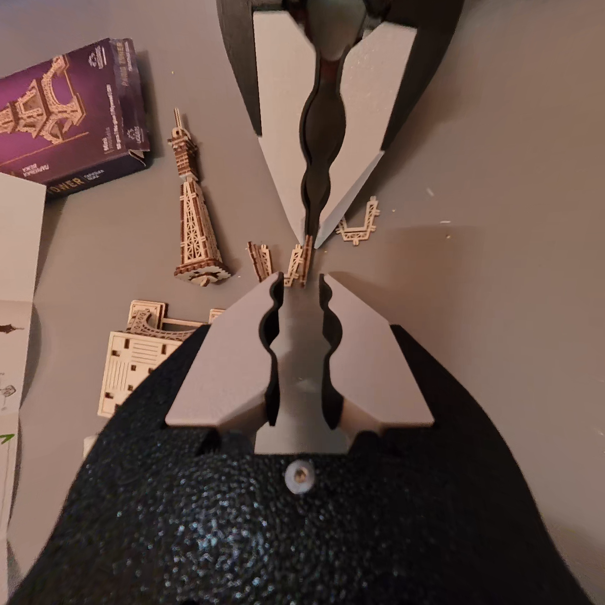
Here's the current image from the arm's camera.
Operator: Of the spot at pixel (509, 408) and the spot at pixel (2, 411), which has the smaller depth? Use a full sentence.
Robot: When the spot at pixel (509, 408) and the spot at pixel (2, 411) are compared by distance to the camera, the closer is the spot at pixel (509, 408).
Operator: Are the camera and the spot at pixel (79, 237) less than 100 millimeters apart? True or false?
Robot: False.
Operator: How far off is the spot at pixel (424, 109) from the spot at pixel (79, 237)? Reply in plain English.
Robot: Straight-line distance, the spot at pixel (79, 237) to the spot at pixel (424, 109): 260 millimeters.
